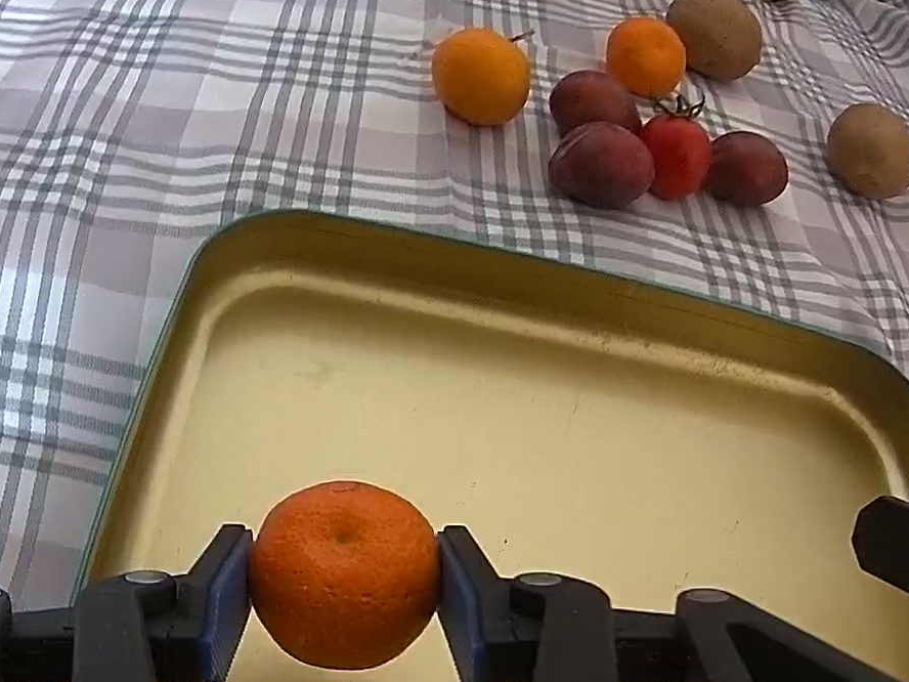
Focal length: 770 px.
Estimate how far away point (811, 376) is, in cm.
28.7
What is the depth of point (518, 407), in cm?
26.7
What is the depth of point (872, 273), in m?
0.31
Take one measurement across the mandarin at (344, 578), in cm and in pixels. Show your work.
Actual size ≈ 3.5 cm
Endpoints: (344, 479), (344, 671)
Size in pixels = 671 - 479 = 192 px
